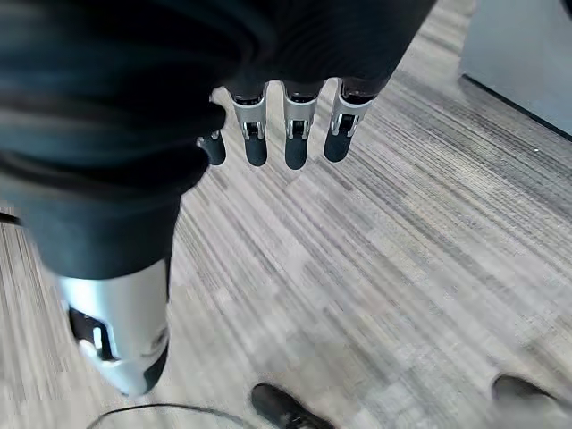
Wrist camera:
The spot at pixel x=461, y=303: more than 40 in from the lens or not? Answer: No
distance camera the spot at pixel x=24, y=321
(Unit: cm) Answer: Roughly 92.9 cm from the viewpoint.
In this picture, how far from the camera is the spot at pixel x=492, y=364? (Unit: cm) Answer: About 46.3 cm.
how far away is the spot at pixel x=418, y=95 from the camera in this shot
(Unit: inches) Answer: The spot at pixel x=418, y=95 sits about 24.5 in away.
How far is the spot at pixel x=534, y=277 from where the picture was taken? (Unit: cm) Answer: It's 47.1 cm away.
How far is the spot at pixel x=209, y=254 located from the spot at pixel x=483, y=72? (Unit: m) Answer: About 0.710 m apart.
